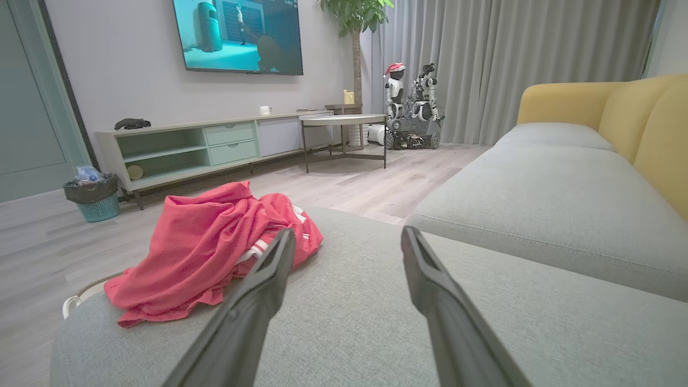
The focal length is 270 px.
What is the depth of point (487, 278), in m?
0.32
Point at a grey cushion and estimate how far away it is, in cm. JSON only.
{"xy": [552, 205], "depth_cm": 56.0}
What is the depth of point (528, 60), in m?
2.83
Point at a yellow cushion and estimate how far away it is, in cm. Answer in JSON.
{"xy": [634, 97], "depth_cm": 122.0}
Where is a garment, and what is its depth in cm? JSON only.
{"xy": [218, 227], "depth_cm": 31.0}
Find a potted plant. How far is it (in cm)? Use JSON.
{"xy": [359, 14], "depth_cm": 299.0}
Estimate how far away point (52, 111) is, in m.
1.55
